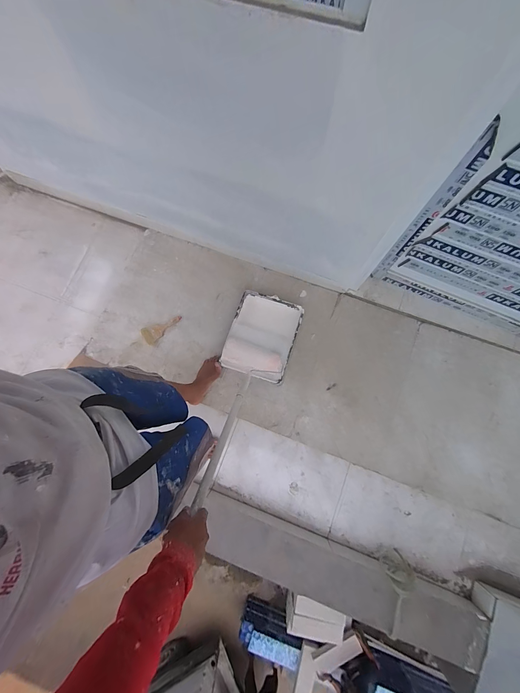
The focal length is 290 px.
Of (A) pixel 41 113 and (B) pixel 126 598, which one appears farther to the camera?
(A) pixel 41 113

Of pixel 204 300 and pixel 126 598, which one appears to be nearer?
pixel 126 598

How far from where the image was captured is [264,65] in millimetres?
562

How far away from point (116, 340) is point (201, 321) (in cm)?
39.6

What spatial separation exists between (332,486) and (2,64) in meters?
1.77

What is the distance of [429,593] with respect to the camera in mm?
1083

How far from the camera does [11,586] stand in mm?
235

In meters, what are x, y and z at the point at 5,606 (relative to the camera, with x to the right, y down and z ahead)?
(-0.208, 0.213, 0.235)

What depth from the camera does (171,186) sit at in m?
1.02

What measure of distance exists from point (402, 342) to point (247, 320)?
0.68 metres

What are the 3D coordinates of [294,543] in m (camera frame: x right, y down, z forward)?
(0.127, 0.727, 1.063)

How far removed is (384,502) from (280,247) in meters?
1.09

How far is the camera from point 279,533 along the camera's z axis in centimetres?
106.0

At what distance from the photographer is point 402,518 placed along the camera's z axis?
1143 millimetres

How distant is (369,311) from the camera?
127.5 cm

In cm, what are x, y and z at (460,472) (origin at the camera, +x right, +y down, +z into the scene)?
(81.6, 51.3, 117.1)

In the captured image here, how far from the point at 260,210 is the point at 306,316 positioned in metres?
0.51

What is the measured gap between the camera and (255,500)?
1163 millimetres

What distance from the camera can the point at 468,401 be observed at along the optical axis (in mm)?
1212

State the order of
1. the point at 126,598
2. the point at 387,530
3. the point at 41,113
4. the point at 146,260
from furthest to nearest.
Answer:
the point at 146,260, the point at 387,530, the point at 41,113, the point at 126,598

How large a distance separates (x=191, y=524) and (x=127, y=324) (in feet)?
3.45

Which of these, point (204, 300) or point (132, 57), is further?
point (204, 300)

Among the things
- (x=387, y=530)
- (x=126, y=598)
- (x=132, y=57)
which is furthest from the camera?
(x=387, y=530)
